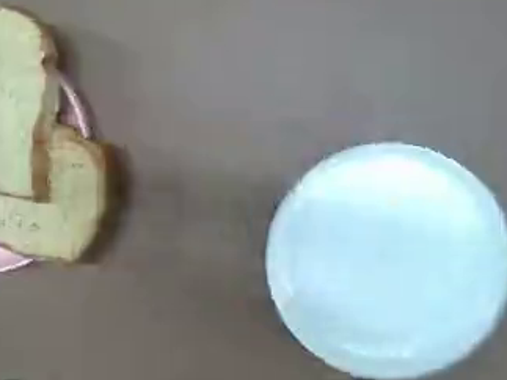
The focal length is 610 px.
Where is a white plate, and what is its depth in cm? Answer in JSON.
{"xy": [390, 252], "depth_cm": 48.2}
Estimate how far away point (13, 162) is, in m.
0.462
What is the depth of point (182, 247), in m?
0.507
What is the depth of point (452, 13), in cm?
45.7
